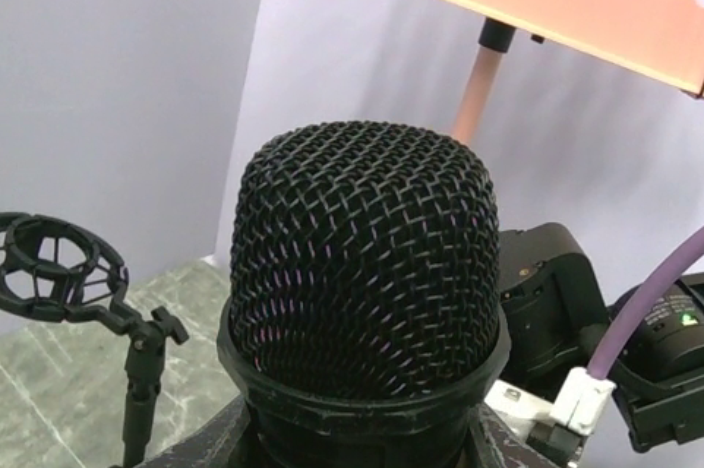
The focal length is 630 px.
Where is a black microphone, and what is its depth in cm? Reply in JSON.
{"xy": [360, 338], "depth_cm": 9.2}
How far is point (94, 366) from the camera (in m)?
0.660
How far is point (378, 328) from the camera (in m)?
0.091
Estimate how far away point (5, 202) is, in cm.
59.8
